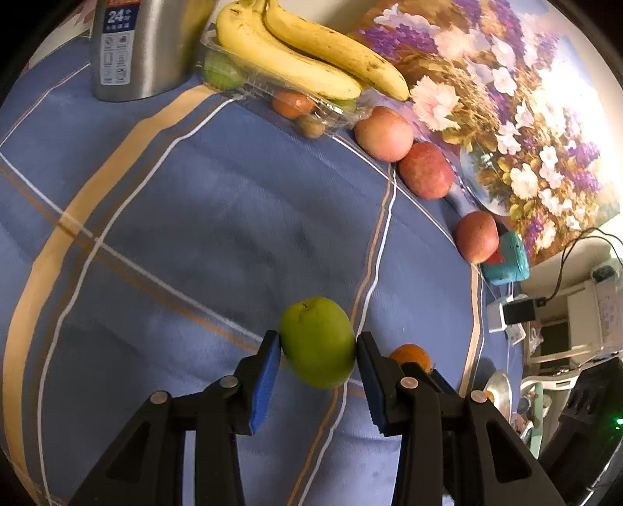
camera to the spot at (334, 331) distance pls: Along the camera's viewing axis, the spot at (334, 331) is 11.0 cm out.
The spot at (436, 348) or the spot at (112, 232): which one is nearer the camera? Of the spot at (436, 348) and the spot at (112, 232), nearest the camera position is the spot at (112, 232).
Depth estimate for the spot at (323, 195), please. The distance from the camera to the spot at (323, 195) is 20.3 cm.
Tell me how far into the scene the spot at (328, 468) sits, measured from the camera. Judging by eye, the spot at (328, 468) is 14.1 cm from the camera.
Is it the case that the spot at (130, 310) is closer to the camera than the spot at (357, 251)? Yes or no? yes
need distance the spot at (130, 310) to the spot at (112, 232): Measured point to point, the spot at (130, 310) and the spot at (112, 232) are 5.2 cm apart.
